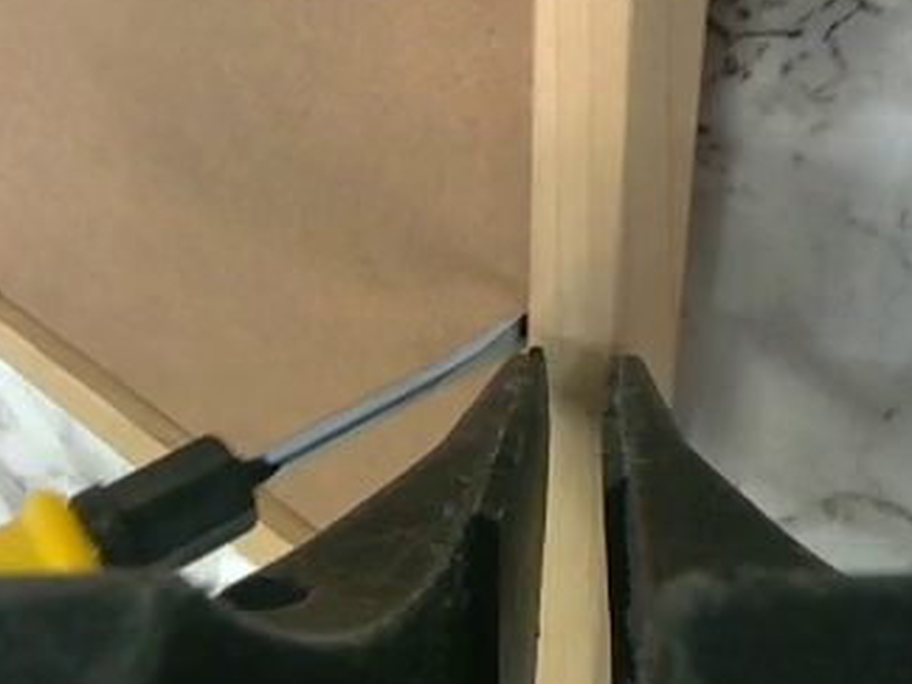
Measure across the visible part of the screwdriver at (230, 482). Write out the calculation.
Physical size: about 1.1 cm
Opposite edges: (215, 439), (248, 529)
Apparent size = sqrt((248 - 215)^2 + (529 - 439)^2) = 96 px
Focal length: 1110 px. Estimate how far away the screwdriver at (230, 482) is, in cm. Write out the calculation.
Distance from the camera = focal length * physical size / apparent size = 1110 * 1.1 / 96 = 12.7 cm
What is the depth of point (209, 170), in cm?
21.8
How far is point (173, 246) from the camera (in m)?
0.236
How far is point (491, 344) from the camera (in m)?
0.154
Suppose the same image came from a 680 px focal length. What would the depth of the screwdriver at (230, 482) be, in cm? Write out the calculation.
Distance from the camera = focal length * physical size / apparent size = 680 * 1.1 / 96 = 7.8 cm
